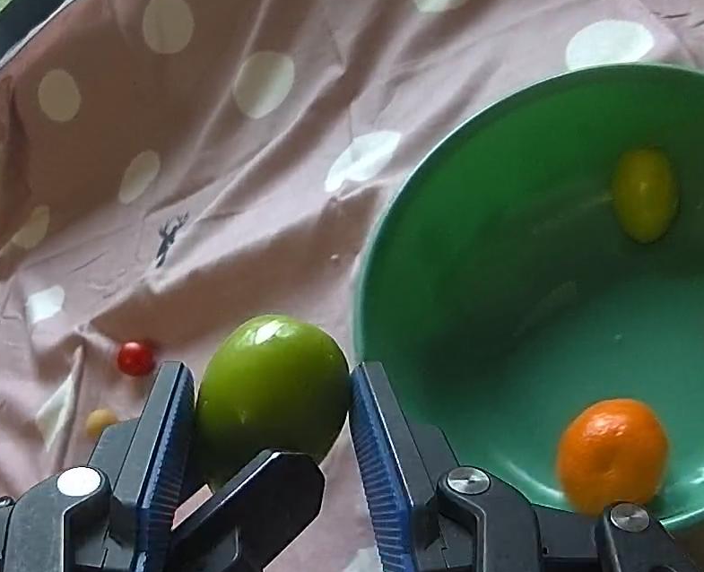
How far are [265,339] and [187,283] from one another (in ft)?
0.975

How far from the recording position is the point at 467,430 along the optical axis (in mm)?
247

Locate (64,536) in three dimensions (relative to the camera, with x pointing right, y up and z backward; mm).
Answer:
(-38, -36, -63)

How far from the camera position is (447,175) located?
26.1 centimetres

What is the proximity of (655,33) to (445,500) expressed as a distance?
36.8 cm

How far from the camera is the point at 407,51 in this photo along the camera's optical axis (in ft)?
1.441

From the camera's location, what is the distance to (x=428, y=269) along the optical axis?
271 mm

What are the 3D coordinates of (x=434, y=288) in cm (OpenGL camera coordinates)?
(4.1, -0.1, -27.6)

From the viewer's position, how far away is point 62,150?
0.636m

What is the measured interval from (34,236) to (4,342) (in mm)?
167

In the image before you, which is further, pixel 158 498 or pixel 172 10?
pixel 172 10

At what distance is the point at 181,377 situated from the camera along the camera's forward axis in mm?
111

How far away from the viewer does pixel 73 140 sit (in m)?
0.629

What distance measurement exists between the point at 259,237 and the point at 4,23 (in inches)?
50.53

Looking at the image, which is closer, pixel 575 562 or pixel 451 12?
pixel 575 562

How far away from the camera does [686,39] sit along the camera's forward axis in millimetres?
303

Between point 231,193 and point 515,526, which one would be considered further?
point 231,193

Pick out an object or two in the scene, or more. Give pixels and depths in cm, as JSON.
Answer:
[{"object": "yellow-green fruit", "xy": [644, 195], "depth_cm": 23.9}, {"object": "green bowl", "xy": [382, 267], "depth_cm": 24.4}, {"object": "green apple", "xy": [274, 393], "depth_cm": 10.9}]
